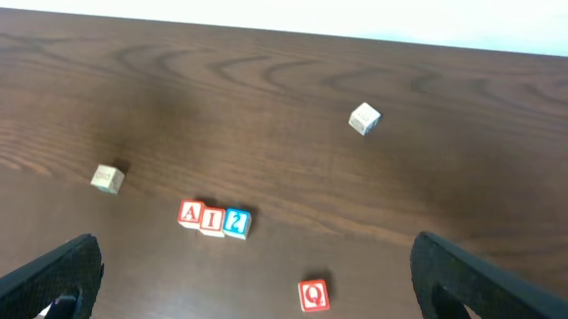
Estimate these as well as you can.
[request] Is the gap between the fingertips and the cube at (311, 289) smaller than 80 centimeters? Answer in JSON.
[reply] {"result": true}
